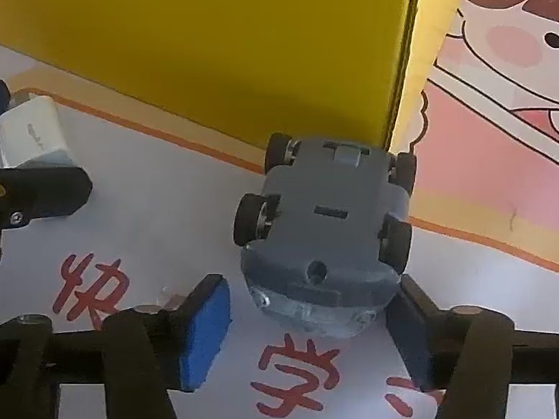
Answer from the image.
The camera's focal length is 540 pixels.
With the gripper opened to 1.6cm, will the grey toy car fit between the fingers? no
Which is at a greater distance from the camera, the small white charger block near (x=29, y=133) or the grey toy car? The small white charger block sits farther back.
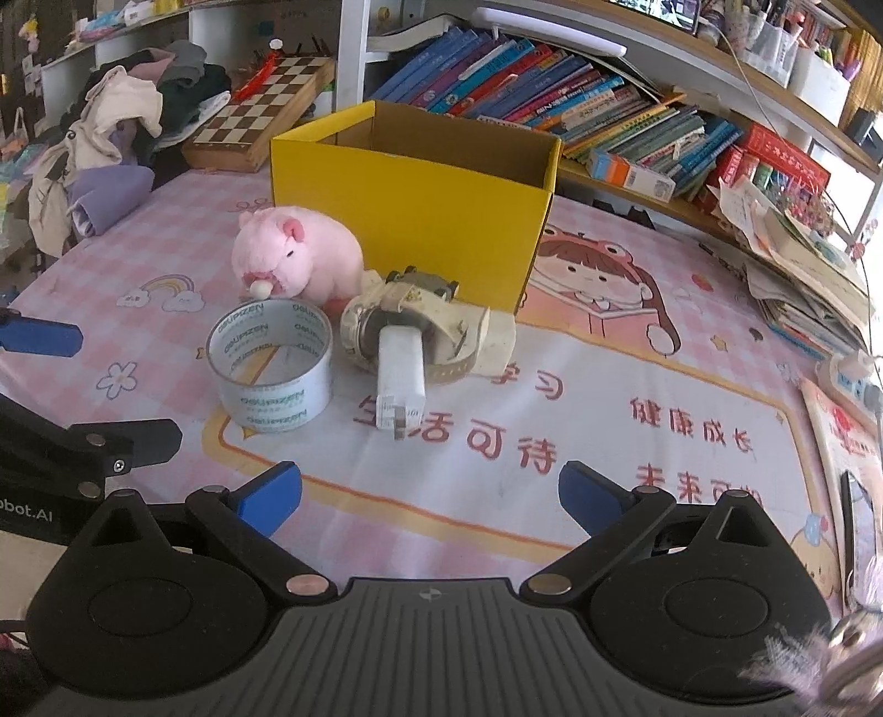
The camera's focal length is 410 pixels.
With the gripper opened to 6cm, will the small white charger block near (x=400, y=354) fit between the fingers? yes
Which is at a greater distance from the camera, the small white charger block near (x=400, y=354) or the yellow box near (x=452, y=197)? The yellow box sits farther back.
